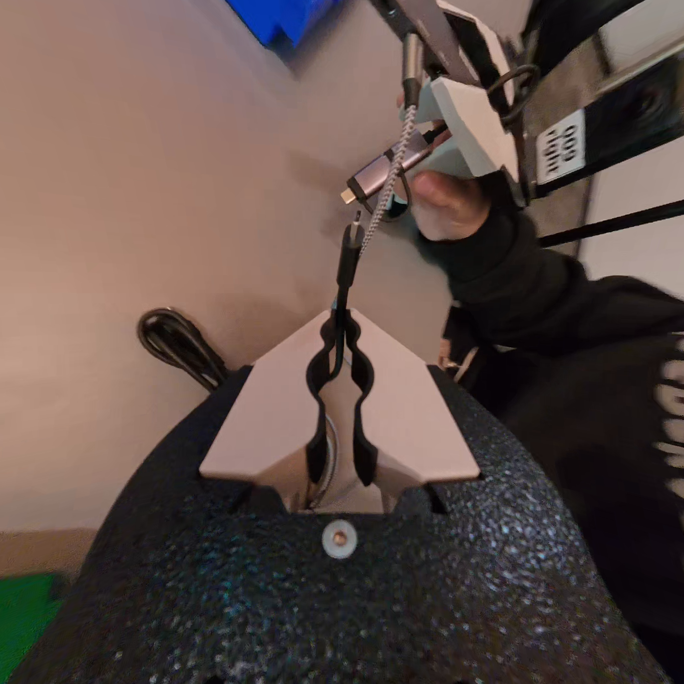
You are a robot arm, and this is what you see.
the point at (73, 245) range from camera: 16.0 cm
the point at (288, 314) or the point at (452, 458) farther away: the point at (288, 314)
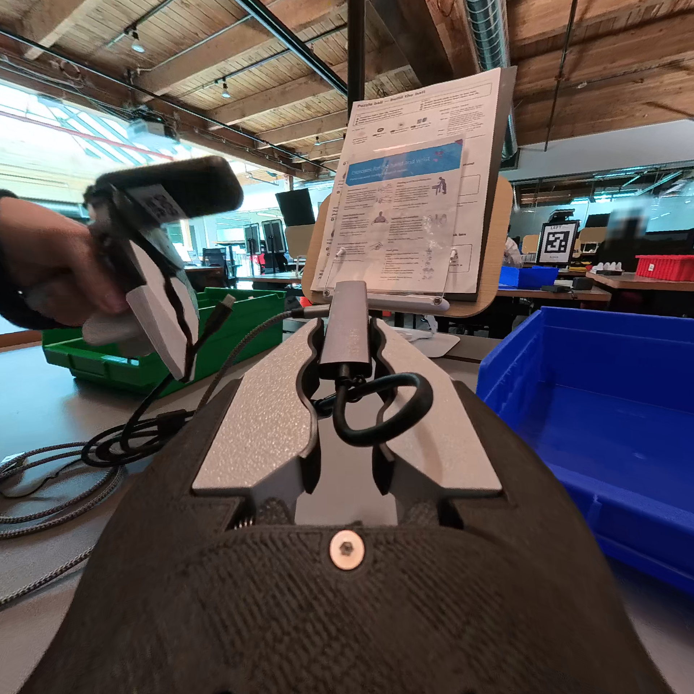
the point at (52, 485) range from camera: 22.6 cm
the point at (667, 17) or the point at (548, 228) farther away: the point at (667, 17)
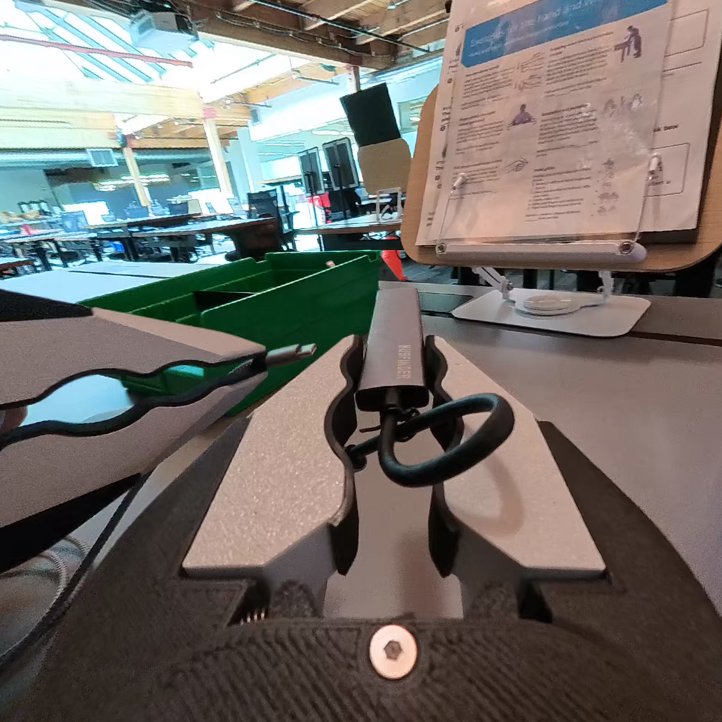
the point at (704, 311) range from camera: 44.9 cm
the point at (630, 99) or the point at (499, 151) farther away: the point at (499, 151)
